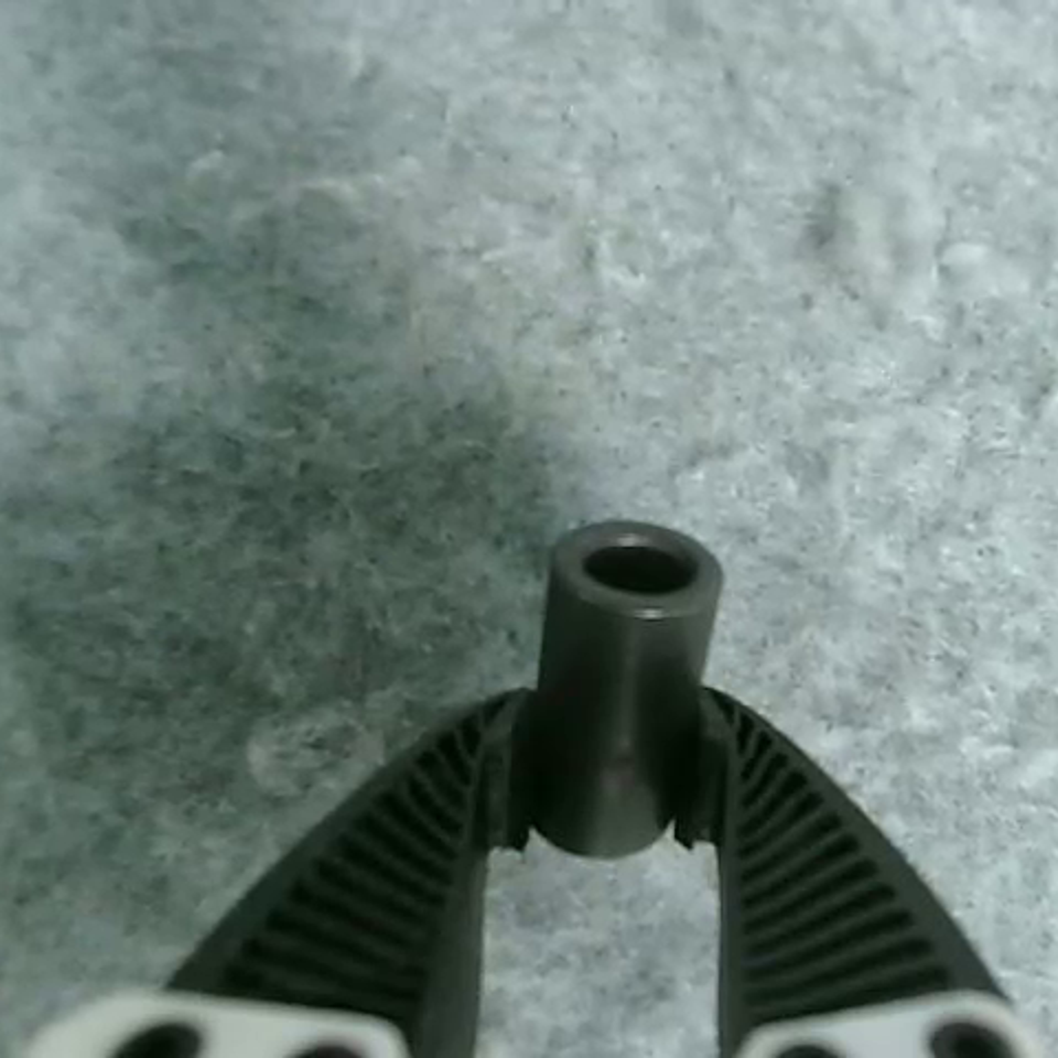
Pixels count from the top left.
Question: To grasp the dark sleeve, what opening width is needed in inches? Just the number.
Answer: 0.7

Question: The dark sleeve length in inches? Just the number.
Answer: 1.6

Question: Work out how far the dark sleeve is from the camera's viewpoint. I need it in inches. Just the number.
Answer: 4.2

